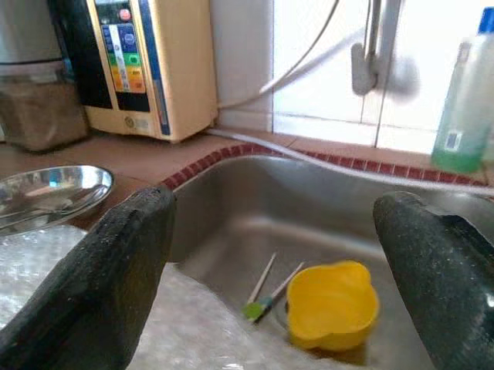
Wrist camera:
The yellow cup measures 111 mm across.
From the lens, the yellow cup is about 408 mm away.
